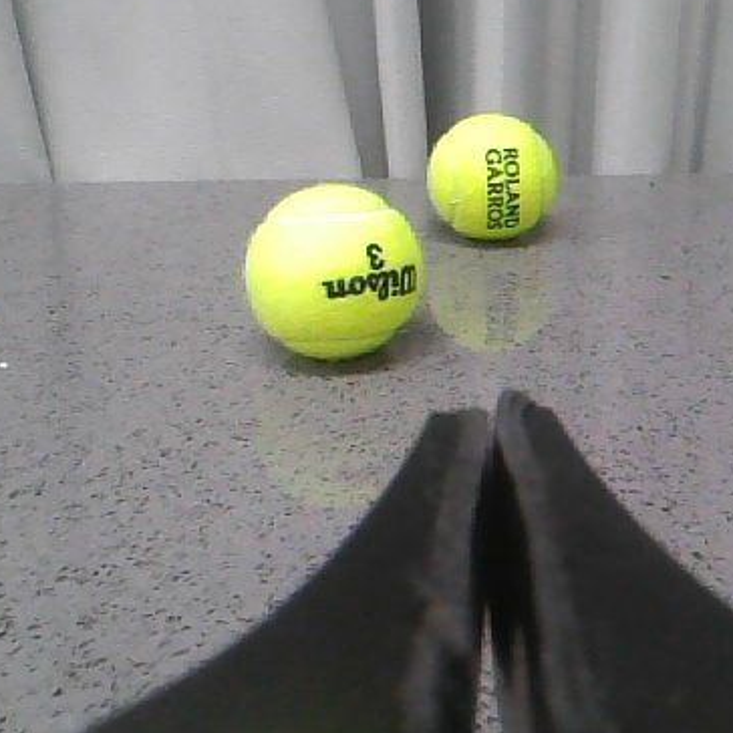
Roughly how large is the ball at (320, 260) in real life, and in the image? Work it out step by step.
Real size ≈ 6.5 cm
Edges: (266, 216), (400, 326)
Size in pixels = √((400 − 266)² + (326 − 216)²) = 173 px
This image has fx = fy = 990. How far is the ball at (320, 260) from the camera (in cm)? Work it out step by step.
Distance = focal length × real size ÷ size in pixels = 990 × 6.5 ÷ 173 = 37.2 cm
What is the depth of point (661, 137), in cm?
66.6
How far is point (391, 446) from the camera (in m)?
0.327
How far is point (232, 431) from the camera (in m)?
0.336
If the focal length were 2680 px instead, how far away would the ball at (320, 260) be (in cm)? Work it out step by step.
Distance = focal length × real size ÷ size in pixels = 2680 × 6.5 ÷ 173 = 100.7 cm
